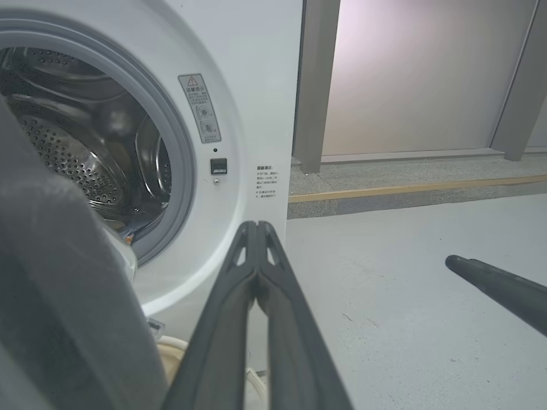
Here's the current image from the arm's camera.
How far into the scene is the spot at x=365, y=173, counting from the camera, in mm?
about 1383 millimetres
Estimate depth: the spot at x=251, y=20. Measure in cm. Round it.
about 28 centimetres
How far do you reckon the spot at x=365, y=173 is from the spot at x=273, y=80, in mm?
about 1159 millimetres
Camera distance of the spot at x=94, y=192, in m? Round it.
about 0.69 metres
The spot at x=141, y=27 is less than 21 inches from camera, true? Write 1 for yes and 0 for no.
1
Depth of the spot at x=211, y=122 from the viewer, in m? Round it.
about 0.33 metres
